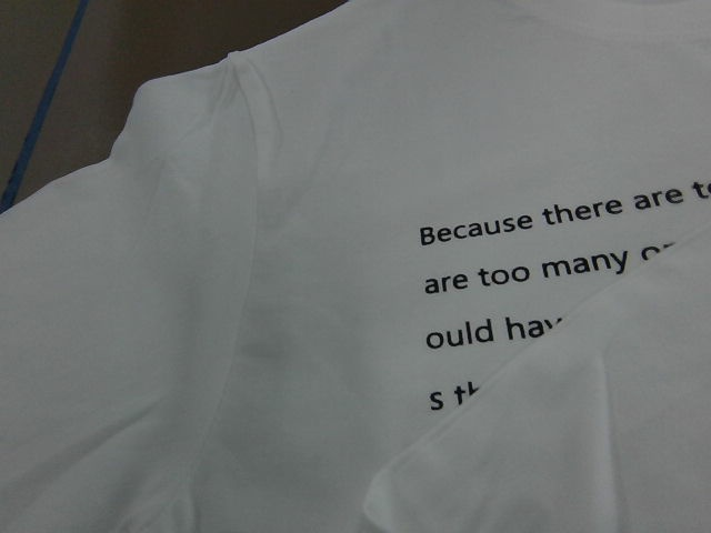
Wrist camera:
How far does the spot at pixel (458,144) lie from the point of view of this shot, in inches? 9.3in
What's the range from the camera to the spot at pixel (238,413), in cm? 20.1cm
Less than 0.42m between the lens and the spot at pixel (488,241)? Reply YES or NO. YES
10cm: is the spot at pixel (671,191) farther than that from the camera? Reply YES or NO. YES
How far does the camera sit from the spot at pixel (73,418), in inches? 8.7in
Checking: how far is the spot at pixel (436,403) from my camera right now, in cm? 18.3cm
